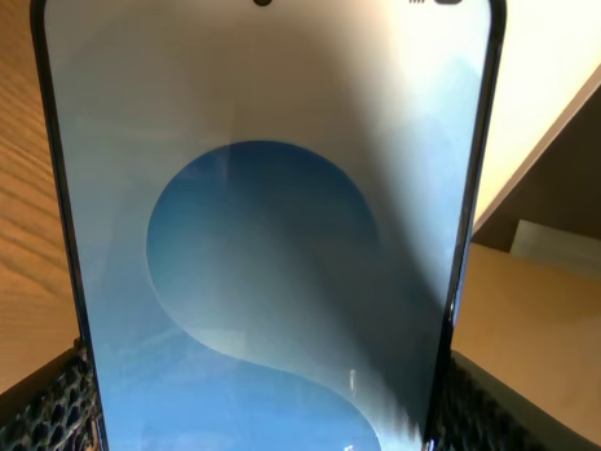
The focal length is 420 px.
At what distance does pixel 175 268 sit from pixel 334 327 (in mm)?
34

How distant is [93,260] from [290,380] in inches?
1.86

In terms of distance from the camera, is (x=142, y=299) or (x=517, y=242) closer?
(x=142, y=299)

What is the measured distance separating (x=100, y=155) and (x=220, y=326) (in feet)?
0.13

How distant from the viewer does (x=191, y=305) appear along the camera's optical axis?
0.08 metres

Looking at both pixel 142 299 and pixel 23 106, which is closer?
pixel 142 299

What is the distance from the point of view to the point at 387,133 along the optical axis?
73 millimetres

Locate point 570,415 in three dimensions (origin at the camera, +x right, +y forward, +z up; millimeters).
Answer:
(513, 836, -363)

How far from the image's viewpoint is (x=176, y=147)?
0.07 m

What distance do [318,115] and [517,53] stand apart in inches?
16.66

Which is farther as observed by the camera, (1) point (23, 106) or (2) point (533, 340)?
(2) point (533, 340)

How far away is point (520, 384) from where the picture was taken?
87.0cm

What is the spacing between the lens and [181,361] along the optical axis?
0.09 m

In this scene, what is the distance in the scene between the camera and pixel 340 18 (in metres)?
0.07

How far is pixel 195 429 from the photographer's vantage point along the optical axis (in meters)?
0.09

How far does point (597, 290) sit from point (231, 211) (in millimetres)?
1026

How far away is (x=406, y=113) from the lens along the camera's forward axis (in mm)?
72

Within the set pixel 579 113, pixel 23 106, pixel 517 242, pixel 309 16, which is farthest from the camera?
pixel 517 242

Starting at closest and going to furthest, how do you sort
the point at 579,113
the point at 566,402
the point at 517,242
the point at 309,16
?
the point at 309,16 → the point at 579,113 → the point at 566,402 → the point at 517,242

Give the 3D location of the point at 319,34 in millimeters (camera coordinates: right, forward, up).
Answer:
(3, 70, 32)

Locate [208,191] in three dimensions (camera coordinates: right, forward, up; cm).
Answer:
(-1.7, 7.7, 0.6)

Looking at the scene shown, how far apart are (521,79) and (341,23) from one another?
45.1 centimetres

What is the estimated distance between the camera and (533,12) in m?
0.37
